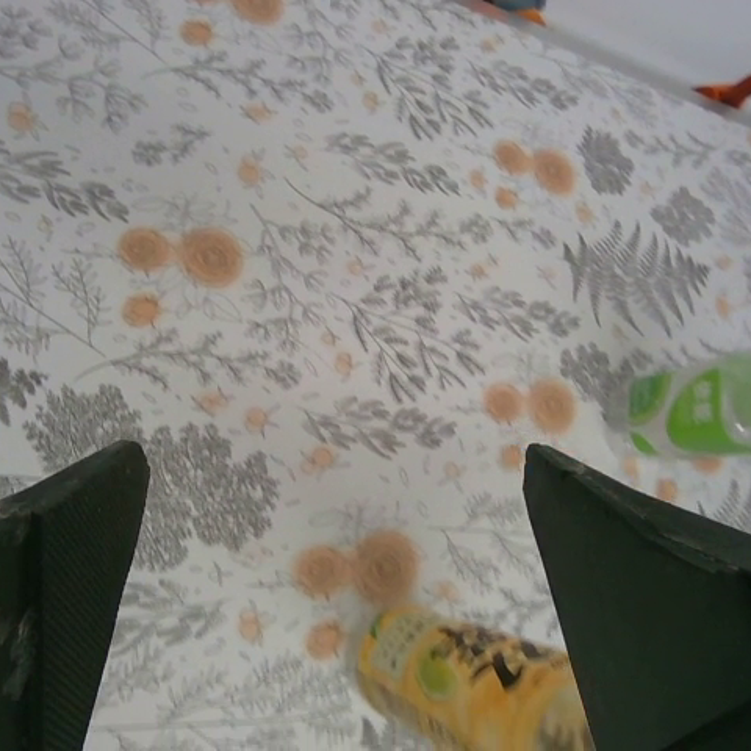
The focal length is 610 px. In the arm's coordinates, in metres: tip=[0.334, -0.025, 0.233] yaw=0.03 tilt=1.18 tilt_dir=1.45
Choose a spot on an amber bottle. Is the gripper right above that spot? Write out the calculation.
Amber bottle: pixel (474, 681)
Going straight down, the gripper lands at: (205, 510)
Gap right in the picture ≈ 0.096 m
Gap up in the picture ≈ -0.073 m
Picture right, in the arm's axes = (cos(yaw), sin(yaw)) = (cos(0.03), sin(0.03)) = (1.000, 0.030)
Picture up, in the arm's axes = (-sin(yaw), cos(yaw)) = (-0.030, 1.000)
Move = gap right × picture right + gap up × picture up = 0.096 × (1.000, 0.030) + (-0.073) × (-0.030, 1.000) = (0.098, -0.070) m
Target = tip + move = (0.334, -0.025) + (0.098, -0.070) = (0.432, -0.095) m
Distance to move = √(0.098² + (-0.070)²) = 0.120 m
Lined up (within 0.02 m)? 0.120 ≥ 0.02, so no
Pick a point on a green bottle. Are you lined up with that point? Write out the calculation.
Green bottle: pixel (717, 410)
Going straight down, the gripper lands at: (205, 510)
Gap right in the picture ≈ 0.291 m
Gap up in the picture ≈ 0.060 m
Picture right, in the arm's axes = (cos(yaw), sin(yaw)) = (cos(0.03), sin(0.03)) = (1.000, 0.030)
Picture up, in the arm's axes = (-sin(yaw), cos(yaw)) = (-0.030, 1.000)
Move = gap right × picture right + gap up × picture up = 0.291 × (1.000, 0.030) + 0.060 × (-0.030, 1.000) = (0.289, 0.069) m
Target = tip + move = (0.334, -0.025) + (0.289, 0.069) = (0.623, 0.044) m
Distance to move = √(0.289² + 0.069²) = 0.297 m
Lined up (within 0.02 m)? 0.297 ≥ 0.02, so no
